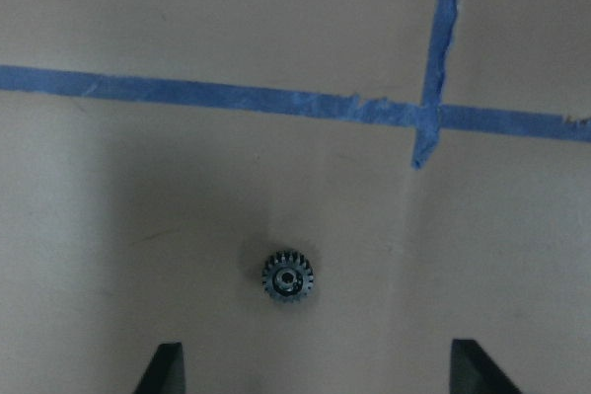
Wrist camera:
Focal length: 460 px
Verify: TCP axis passes within 0.008m of the small black bearing gear. Nope
After going 0.02m forward, am I still short of the small black bearing gear? Yep
